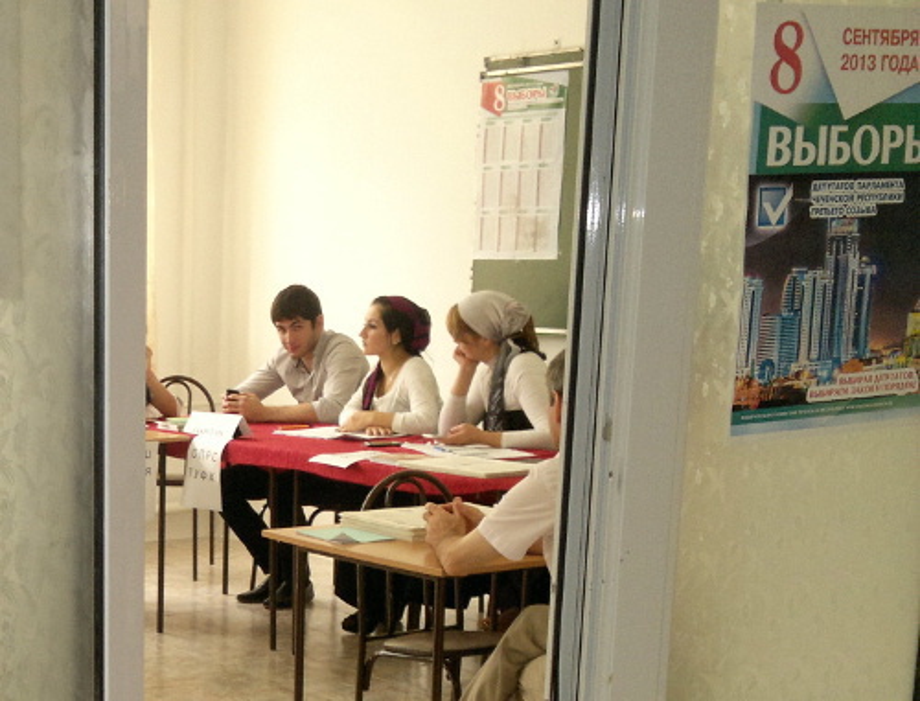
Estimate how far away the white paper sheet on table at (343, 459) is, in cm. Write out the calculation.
Opposite edges: (309, 461), (386, 454)
Actual size ≈ 25.4 cm
Size in pixels = sqrt((386 - 309)^2 + (461 - 454)^2) = 77 px
Focal length ≈ 1240 px
Distance = focal length * actual size / size in pixels = 1240 * 25.4 / 77 = 409.0 cm
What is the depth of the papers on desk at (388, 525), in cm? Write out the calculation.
Opposite edges: (339, 524), (425, 523)
Actual size ≈ 22.3 cm
Size in pixels = sqrt((425 - 339)^2 + (524 - 523)^2) = 86 px
Distance = focal length * actual size / size in pixels = 1240 * 22.3 / 86 = 321.5 cm
